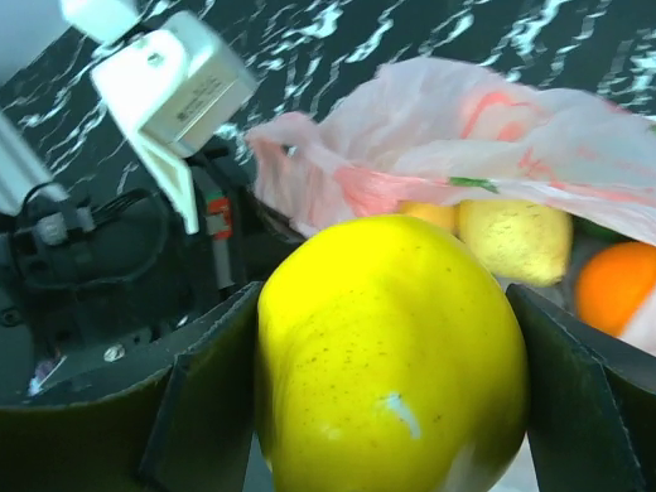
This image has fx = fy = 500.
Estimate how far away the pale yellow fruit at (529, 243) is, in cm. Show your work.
True span ≈ 7.2 cm
Endpoints: (457, 225), (569, 253)
Span in the image = √((569 − 457)² + (253 − 225)²) = 115 px
Distance = focal length × true span / span in the image = 500 × 7.2 / 115 = 31.3 cm
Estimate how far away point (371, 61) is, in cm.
44.7
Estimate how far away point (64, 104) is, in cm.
50.4
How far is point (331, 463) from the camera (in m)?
0.083
